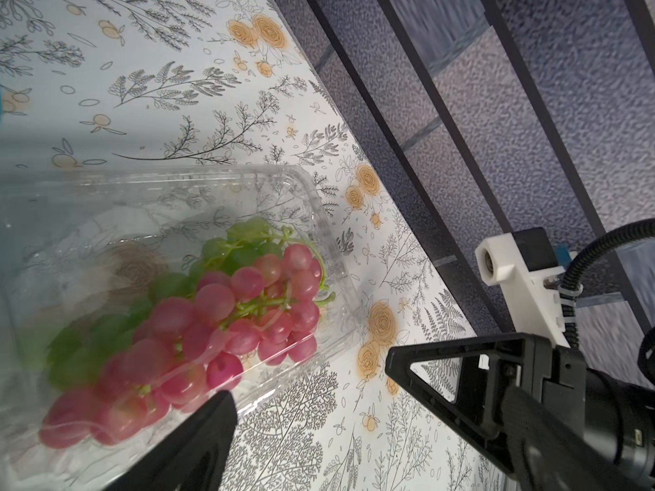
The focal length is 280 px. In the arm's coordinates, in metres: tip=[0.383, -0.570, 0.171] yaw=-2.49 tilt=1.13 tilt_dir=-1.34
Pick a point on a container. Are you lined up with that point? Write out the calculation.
Container: at (73, 239)
Going straight down, the gripper lands at: (231, 404)
Gap right in the image: about -0.109 m
Gap up in the image: about 0.079 m
Image right, in the arm's axes = (cos(yaw), sin(yaw)) = (cos(-2.49), sin(-2.49)) = (-0.795, -0.606)
Image up, in the arm's axes = (-sin(yaw), cos(yaw)) = (0.606, -0.795)
Move = gap right * image right + gap up * image up = -0.109 * (-0.795, -0.606) + 0.079 * (0.606, -0.795) = (0.135, 0.003) m
Goal = tip + move = (0.383, -0.570) + (0.135, 0.003) = (0.518, -0.567) m
Length of the move = sqrt(0.135^2 + 0.003^2) = 0.135 m
Lined up (within 0.02 m)? 0.135 >= 0.02, so no
